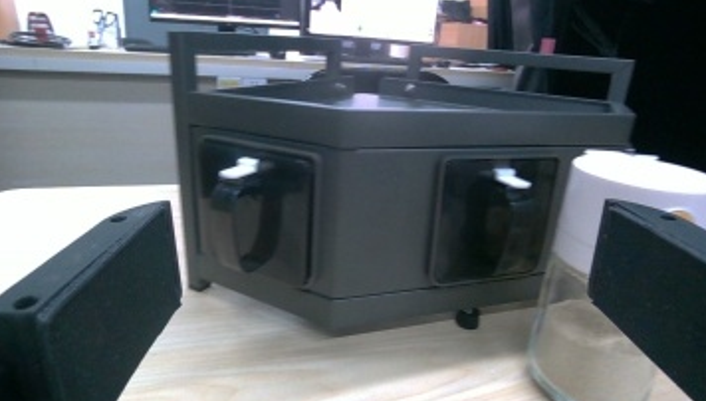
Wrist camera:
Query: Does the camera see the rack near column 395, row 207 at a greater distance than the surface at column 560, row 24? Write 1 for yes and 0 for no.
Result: 0
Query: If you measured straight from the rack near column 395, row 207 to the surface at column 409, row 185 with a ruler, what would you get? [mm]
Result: About 15mm.
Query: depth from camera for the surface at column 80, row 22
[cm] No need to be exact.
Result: It's roughly 192cm from the lens.
